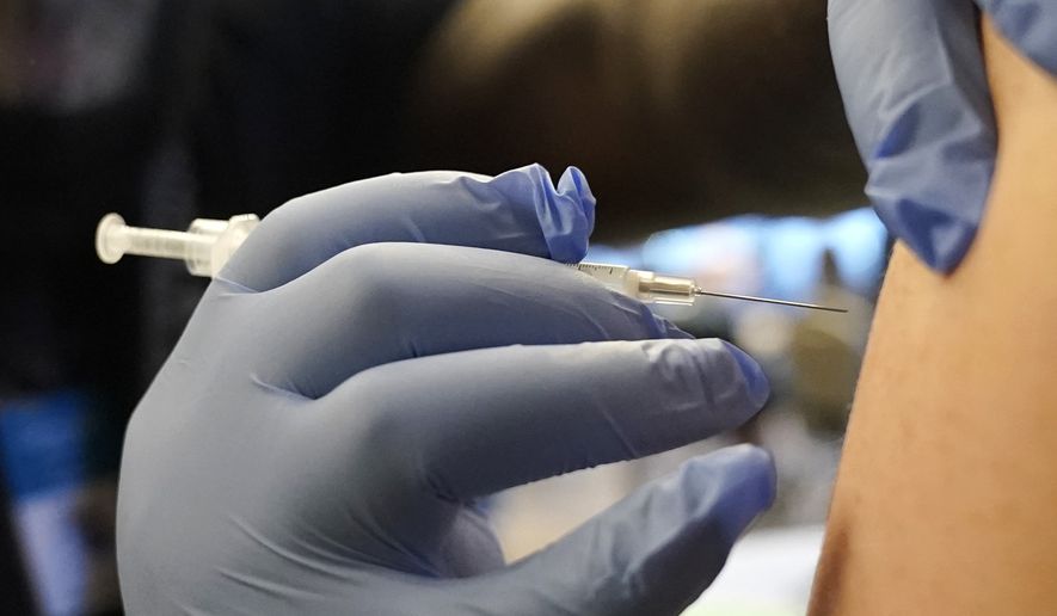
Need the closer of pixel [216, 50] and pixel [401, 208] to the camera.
Pixel [401, 208]

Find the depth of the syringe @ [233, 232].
Approximately 0.200 m

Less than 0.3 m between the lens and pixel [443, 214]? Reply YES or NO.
YES

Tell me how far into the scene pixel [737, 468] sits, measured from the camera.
Approximately 0.151 m

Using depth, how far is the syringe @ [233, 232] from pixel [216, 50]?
Approximately 0.068 m

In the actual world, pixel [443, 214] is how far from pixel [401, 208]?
Approximately 0.006 m

